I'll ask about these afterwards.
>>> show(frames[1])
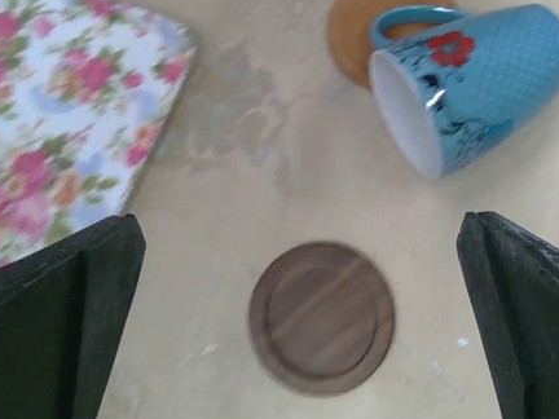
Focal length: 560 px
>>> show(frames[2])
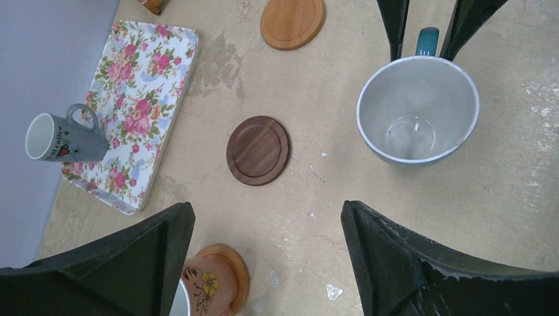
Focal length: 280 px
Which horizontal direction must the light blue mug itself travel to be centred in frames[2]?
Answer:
Right.
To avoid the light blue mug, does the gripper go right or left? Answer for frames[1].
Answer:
Left.
